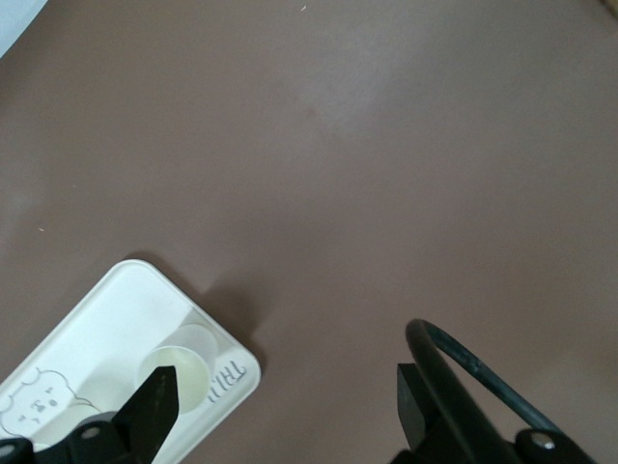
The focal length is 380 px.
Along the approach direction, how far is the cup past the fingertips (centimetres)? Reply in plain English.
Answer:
20.3 centimeters in the pointing direction.
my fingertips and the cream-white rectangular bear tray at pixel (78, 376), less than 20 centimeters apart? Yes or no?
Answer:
No.
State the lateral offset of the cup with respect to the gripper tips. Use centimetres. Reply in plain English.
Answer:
Around 10.9 centimeters left.
